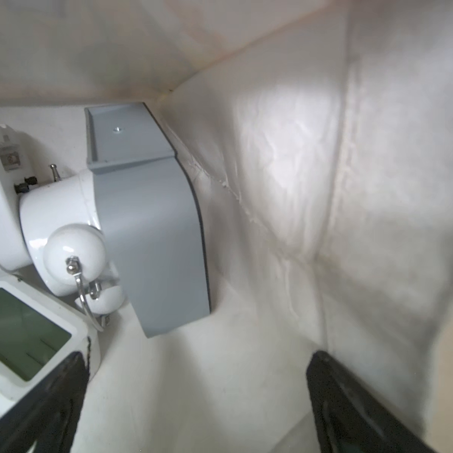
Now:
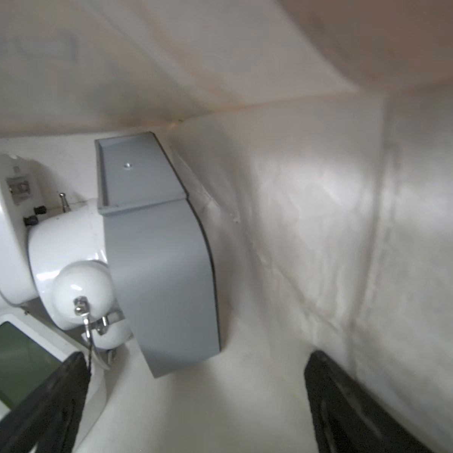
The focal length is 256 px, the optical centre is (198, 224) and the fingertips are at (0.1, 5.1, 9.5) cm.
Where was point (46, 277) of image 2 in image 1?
[39, 244]
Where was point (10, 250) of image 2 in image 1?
[2, 215]
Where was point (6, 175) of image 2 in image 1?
out of view
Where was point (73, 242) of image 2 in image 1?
[64, 207]
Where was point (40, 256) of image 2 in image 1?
[32, 221]
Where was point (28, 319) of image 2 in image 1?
[22, 285]
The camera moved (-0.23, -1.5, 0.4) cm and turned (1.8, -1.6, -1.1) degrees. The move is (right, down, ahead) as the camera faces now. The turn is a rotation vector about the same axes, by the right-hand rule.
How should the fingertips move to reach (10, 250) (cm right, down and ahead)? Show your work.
Same point in image 1: (2, 215)
Lens distortion: small
With the camera's turn undone = (2, 215) rotated by (-1.8, 1.6, 1.1) degrees = (13, 220)
Shift in y = 220 - 250 = -30 px
Pixels from centre = 220 - 224 = -4 px
Depth = (focal length * move down - pixels from centre * move ahead) / shift = (256 * (-1.5) - (-4) * 0.4) / (-30) = (-384 - (-1.6)) / (-30) = -382.4 / (-30) = 12.7 cm
Right of the camera = (x - centre x) * depth / focal length = (10 - 198) * 12.7 / 256 = -9.3 cm
Down from the camera = (y - centre y) * depth / focal length = (250 - 224) * 12.7 / 256 = 1.3 cm
From the fingertips = (right, down, depth) - fingertips = (-9.3, 1.3, 12.7) - (0.1, 5.1, 9.5) = (-9.4, -3.8, 3.2) cm
Would closing now pinch that exact spot? no
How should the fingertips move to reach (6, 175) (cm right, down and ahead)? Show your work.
Same point in image 1: out of view, so can't triangulate
Estimated depth ≈ 13.6 cm
Right of the camera ≈ -10.3 cm
Down from the camera ≈ -2.4 cm
From the fingertips = (right, down, depth) - fingertips = (-10.3, -2.4, 13.6) - (0.1, 5.1, 9.5) = (-10.4, -7.5, 4.1) cm
Would closing now pinch that exact spot? no
